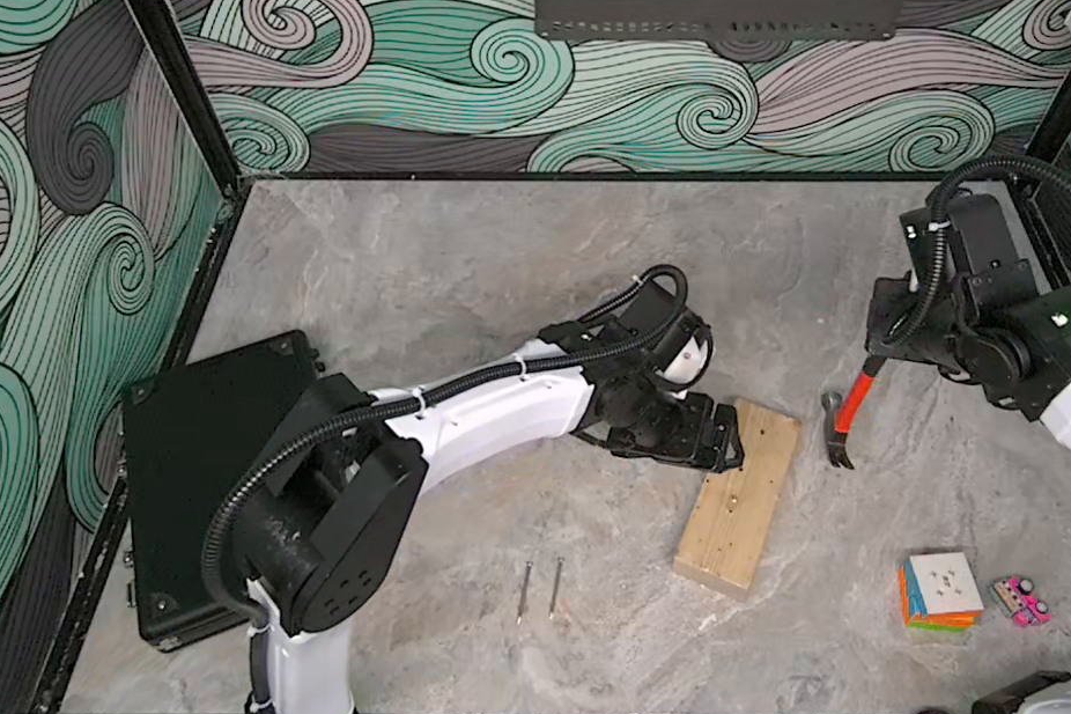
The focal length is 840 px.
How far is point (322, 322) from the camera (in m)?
1.071
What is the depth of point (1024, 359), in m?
0.511
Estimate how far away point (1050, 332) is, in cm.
50.6
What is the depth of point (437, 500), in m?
0.912
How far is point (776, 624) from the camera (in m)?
0.839
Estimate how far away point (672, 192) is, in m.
1.224
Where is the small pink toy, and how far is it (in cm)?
(1016, 594), 83.0 cm
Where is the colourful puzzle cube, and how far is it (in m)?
(936, 593), 0.803 m
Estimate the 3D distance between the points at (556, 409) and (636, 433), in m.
0.169
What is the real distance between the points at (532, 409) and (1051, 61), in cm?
92.2
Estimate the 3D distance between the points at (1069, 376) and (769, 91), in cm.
75.2
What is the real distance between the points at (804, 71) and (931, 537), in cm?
61.1
